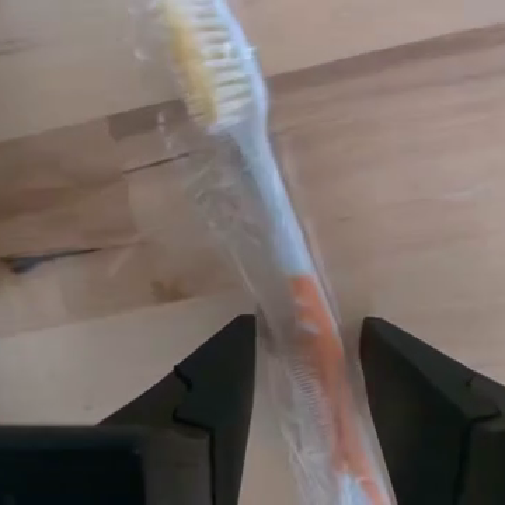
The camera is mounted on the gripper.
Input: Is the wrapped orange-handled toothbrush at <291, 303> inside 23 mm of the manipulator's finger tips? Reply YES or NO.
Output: YES
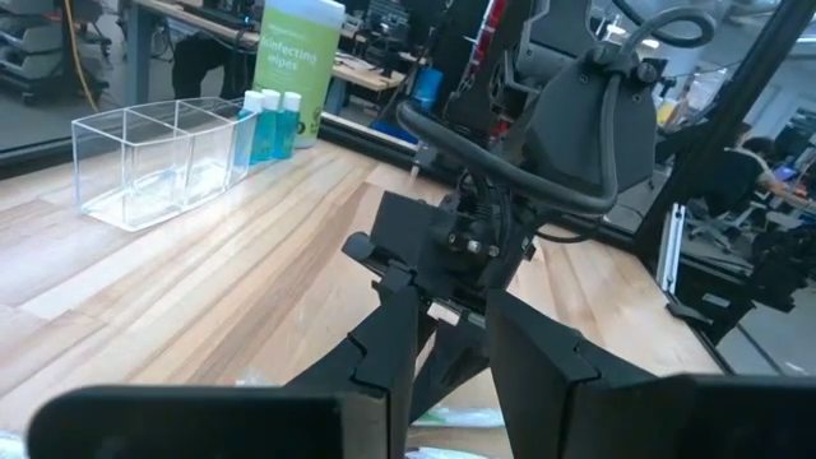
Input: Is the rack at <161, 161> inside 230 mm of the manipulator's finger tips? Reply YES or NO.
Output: NO
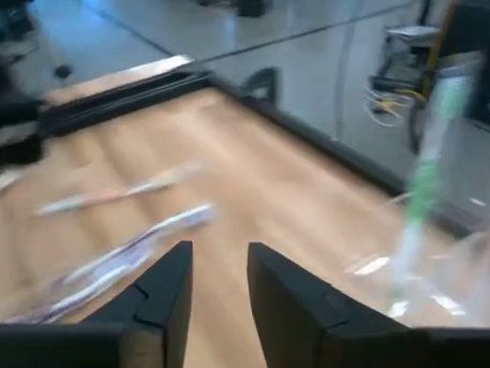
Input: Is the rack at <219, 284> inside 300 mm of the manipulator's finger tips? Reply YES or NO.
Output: YES
